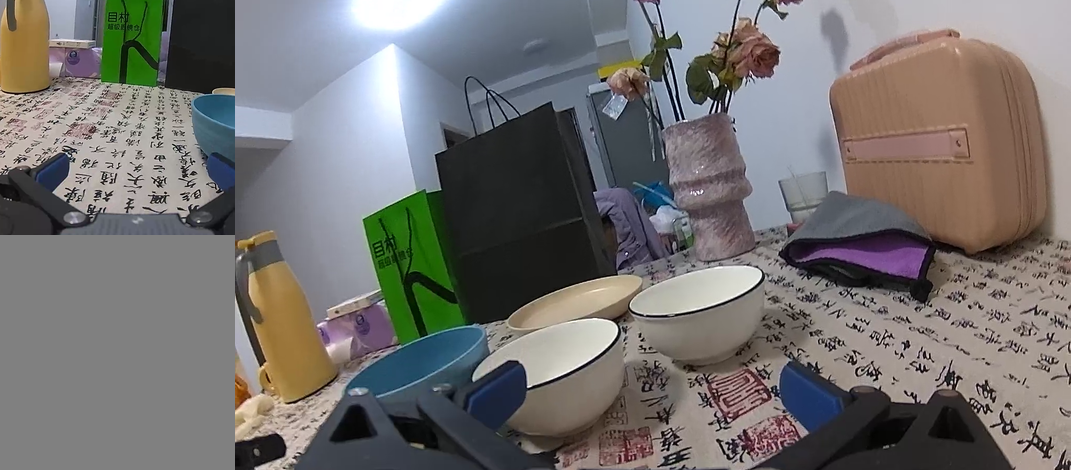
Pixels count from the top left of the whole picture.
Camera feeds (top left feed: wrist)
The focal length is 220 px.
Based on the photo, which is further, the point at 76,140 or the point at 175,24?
the point at 175,24

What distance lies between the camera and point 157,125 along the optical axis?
0.393 meters

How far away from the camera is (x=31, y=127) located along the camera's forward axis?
14.32 inches

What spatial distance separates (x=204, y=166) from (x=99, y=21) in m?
4.217

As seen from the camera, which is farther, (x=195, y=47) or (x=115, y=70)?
(x=115, y=70)

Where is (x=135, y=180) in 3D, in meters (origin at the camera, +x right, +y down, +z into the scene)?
(0.020, 0.075, 0.249)

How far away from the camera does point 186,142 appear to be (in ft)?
1.097

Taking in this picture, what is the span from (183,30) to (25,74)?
0.457 meters

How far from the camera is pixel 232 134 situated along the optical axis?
0.202 m

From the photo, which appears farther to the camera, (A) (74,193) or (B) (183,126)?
(B) (183,126)

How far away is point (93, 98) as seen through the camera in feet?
1.725

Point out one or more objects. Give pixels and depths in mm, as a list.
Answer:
- yellow thermos (24,36): 476 mm

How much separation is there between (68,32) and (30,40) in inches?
103.08

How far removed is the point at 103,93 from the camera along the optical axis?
1.848 ft

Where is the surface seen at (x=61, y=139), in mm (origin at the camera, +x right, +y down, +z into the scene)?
(-87, 35, 333)

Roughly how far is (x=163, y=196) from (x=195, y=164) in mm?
82

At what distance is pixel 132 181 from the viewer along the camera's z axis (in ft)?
0.814

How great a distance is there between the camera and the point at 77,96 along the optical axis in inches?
20.98
